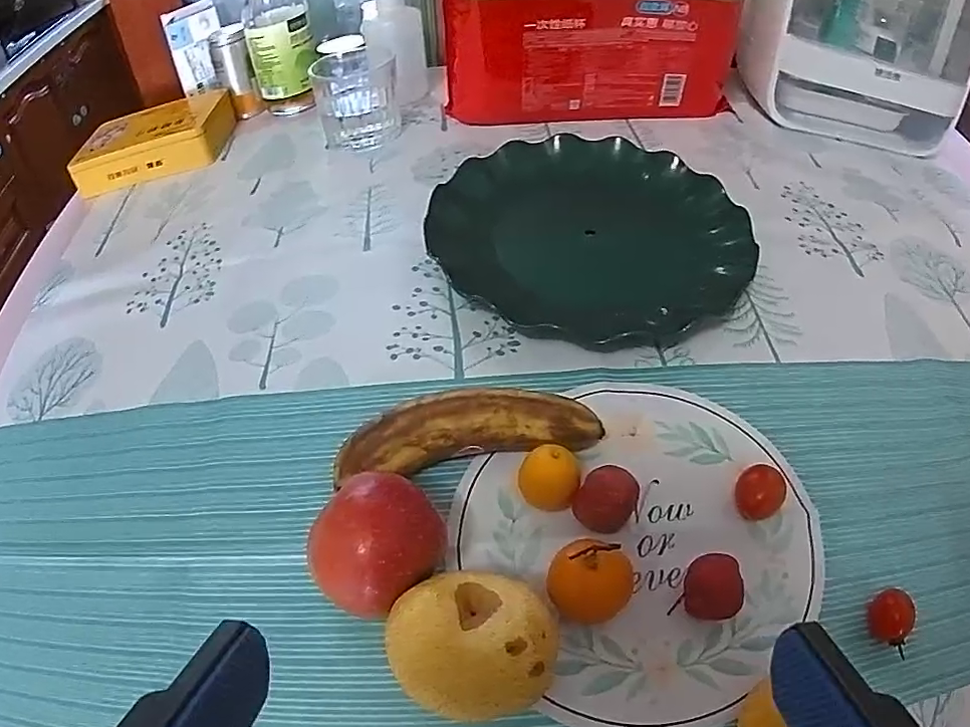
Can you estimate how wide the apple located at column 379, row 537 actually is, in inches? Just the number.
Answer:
2.5
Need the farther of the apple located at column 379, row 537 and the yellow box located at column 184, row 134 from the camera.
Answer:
yellow box
